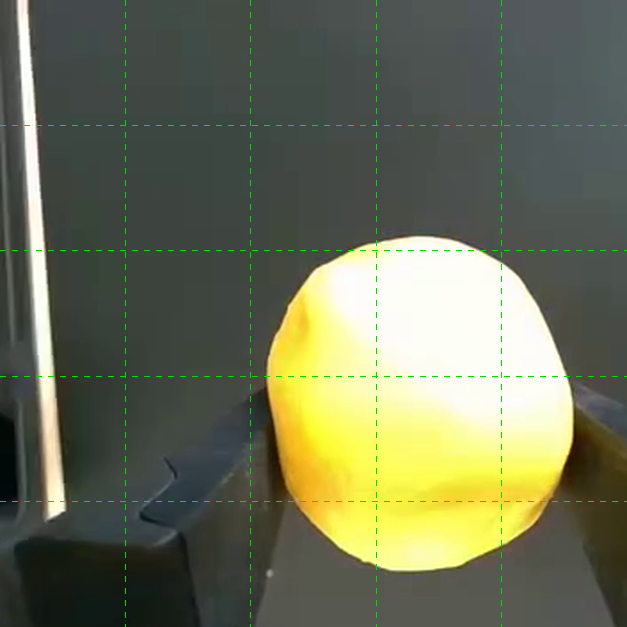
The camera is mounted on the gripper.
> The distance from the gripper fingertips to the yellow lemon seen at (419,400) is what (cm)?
~3.2 cm
